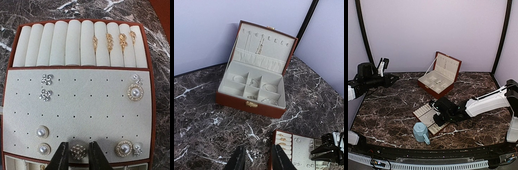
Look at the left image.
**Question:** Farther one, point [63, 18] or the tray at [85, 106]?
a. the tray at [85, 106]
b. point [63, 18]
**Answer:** b.

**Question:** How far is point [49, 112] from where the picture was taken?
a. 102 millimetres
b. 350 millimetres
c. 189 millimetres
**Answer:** a.

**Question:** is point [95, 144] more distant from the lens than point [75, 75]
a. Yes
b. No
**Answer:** b.

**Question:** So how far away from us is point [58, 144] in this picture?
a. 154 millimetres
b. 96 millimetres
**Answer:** b.

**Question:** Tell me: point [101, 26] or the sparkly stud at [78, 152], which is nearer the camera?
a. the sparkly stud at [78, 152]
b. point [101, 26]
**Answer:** a.

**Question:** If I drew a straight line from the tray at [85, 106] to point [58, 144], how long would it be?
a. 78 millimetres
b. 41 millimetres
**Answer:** b.

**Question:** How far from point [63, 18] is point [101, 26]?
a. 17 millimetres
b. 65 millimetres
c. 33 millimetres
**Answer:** b.

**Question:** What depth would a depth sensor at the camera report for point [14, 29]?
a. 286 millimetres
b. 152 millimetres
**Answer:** b.

